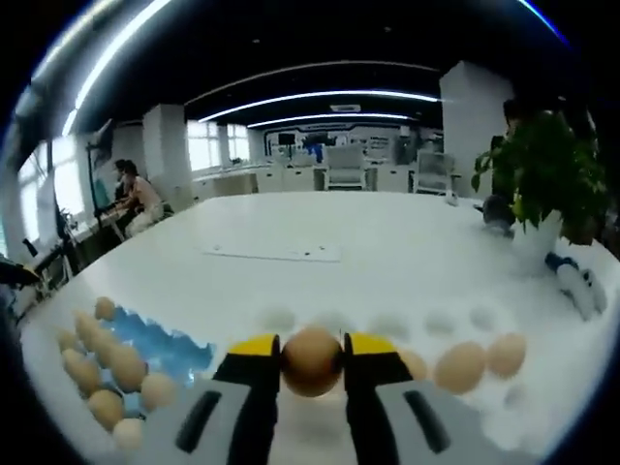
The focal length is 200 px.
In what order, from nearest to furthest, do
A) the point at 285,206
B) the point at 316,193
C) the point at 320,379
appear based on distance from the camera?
the point at 320,379
the point at 285,206
the point at 316,193

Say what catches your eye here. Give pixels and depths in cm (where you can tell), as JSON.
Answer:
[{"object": "white tray", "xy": [456, 325], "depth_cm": 17.3}, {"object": "egg", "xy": [312, 362], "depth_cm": 8.9}, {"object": "potted plant", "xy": [542, 184]}]

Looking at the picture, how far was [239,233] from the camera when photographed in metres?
0.481

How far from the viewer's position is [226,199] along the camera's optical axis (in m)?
0.936

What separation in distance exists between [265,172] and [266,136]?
397.0cm

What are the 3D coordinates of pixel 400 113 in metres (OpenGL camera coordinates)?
(2.648, 3.797, -4.845)

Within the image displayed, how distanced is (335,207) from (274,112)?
594.1cm

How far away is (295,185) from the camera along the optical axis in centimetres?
247.1

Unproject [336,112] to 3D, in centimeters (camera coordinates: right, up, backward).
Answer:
(70.1, 369.9, -506.2)

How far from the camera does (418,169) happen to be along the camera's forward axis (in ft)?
6.893

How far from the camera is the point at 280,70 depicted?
2.665 meters

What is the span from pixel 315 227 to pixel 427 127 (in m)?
6.694

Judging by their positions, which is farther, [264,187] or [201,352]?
[264,187]

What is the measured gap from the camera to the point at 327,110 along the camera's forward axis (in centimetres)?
506.0

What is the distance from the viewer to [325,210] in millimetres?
612

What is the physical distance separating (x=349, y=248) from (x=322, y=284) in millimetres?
117

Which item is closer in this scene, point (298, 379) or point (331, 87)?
point (298, 379)

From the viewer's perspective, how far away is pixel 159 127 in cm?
265.7
